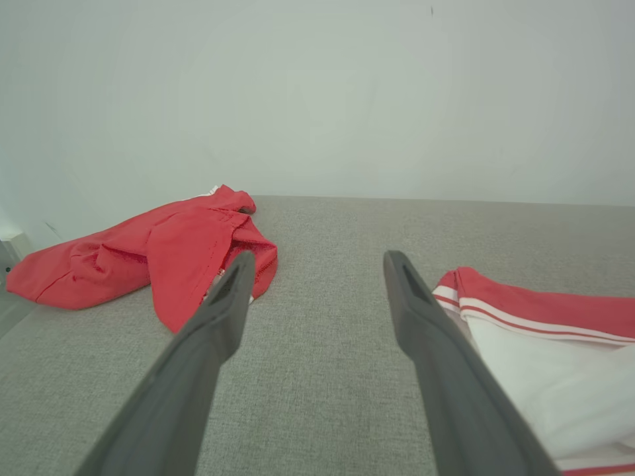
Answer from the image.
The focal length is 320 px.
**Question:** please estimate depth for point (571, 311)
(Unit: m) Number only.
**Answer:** 0.238

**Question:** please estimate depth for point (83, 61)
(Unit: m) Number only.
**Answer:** 0.586

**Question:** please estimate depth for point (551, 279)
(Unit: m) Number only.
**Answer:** 0.281

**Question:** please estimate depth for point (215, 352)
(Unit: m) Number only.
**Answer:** 0.079

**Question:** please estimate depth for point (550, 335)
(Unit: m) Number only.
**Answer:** 0.218

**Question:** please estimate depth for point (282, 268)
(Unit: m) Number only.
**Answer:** 0.312

